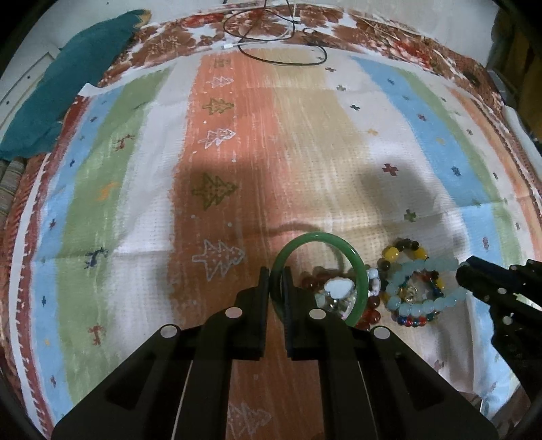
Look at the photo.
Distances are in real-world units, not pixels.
distance the spot at pixel (300, 294) to the spot at pixel (306, 66): 0.370m
the spot at pixel (359, 344) vs the spot at pixel (382, 272) closest: The spot at pixel (359, 344)
nearest to cam (the spot at pixel (357, 148)|the spot at pixel (306, 66)): The spot at pixel (357, 148)
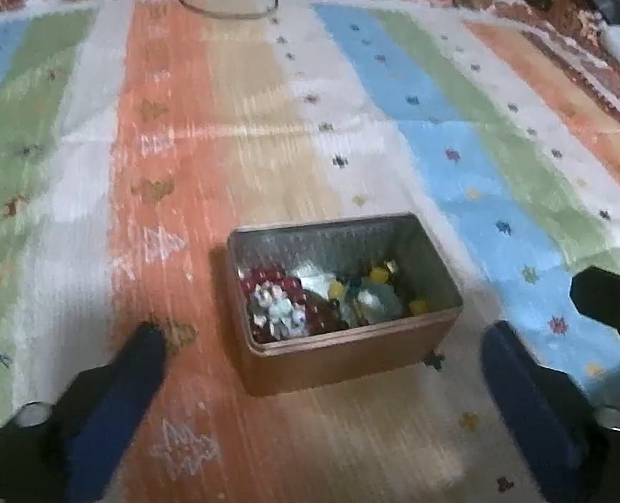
distance the spot at pixel (254, 86) to the spot at pixel (211, 58): 0.087m
the spot at pixel (44, 94) vs the spot at pixel (470, 392) closest: The spot at pixel (470, 392)
nearest to cam (the spot at pixel (211, 58)|the spot at pixel (41, 300)): The spot at pixel (41, 300)
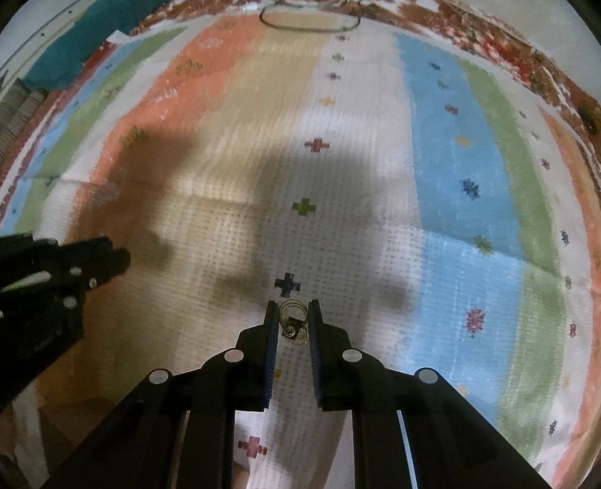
distance the spot at pixel (138, 75) to the spot at pixel (438, 63): 0.452m
the spot at pixel (296, 131) vs the spot at pixel (138, 75) closest: The spot at pixel (296, 131)
nearest to cam (the spot at pixel (438, 63)|the spot at pixel (492, 254)): The spot at pixel (492, 254)
